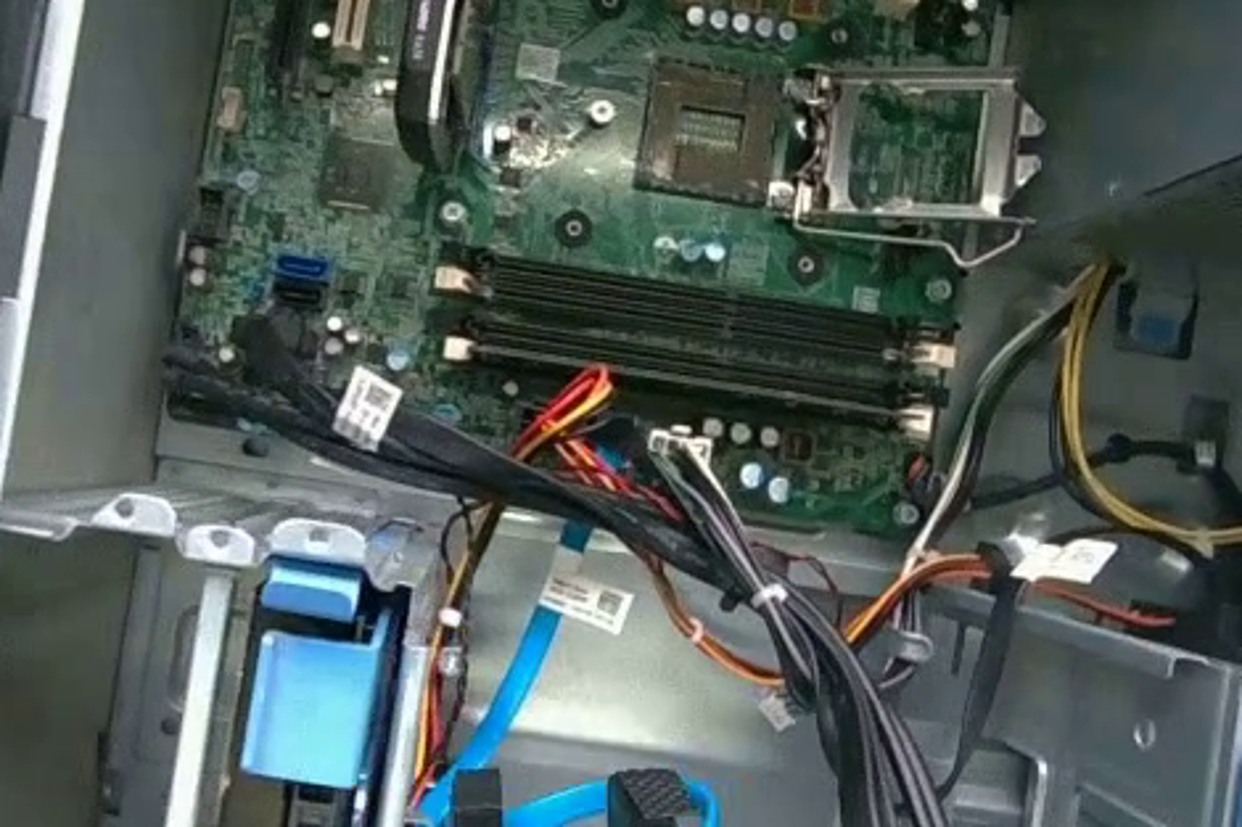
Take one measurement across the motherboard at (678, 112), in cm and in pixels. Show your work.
Real size ~ 24.6 cm
Edges: (228, 30), (1008, 172)
Apparent size = sqrt((1008 - 228)**2 + (172 - 30)**2) = 793 px
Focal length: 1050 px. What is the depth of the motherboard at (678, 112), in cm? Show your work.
Depth = focal length * real size / apparent size = 1050 * 24.6 / 793 = 32.6 cm
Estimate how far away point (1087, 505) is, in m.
0.308
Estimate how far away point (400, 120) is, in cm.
27.3
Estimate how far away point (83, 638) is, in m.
0.307
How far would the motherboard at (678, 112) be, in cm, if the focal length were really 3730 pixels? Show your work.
Depth = focal length * real size / apparent size = 3730 * 24.6 / 793 = 115.7 cm
